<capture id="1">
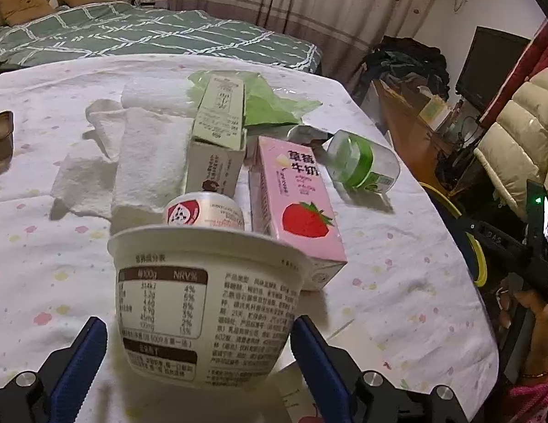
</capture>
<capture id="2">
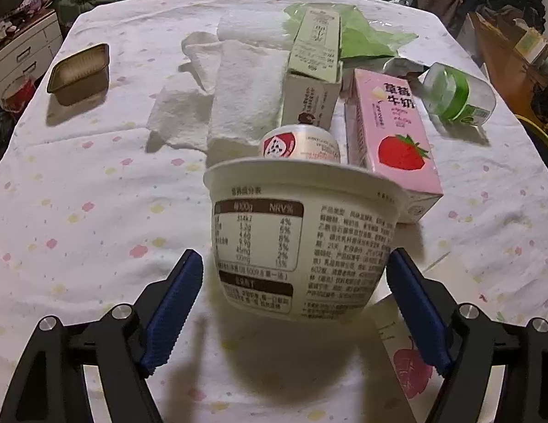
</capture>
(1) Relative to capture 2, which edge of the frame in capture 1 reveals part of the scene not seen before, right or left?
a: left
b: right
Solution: b
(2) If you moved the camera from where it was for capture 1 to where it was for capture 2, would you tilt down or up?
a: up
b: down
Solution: b
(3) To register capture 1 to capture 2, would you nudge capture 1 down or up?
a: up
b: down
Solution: a
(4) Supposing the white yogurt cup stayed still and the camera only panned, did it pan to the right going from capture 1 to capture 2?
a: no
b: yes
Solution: a
